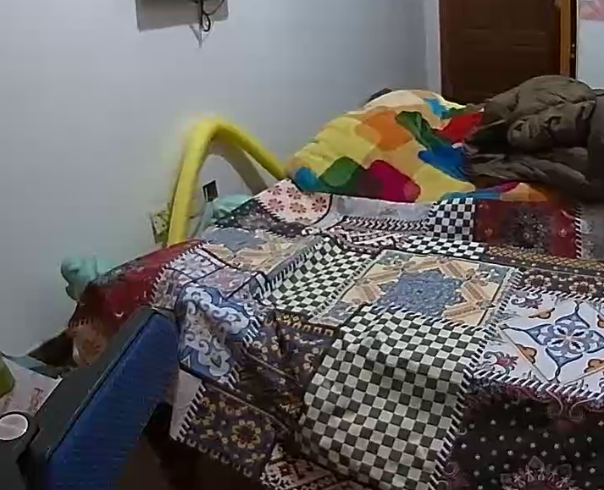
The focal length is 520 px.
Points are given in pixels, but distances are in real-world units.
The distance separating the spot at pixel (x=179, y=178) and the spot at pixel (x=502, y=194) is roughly 109 cm.
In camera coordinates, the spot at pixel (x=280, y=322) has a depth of 74 cm.
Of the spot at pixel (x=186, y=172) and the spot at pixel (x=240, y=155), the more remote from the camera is the spot at pixel (x=240, y=155).
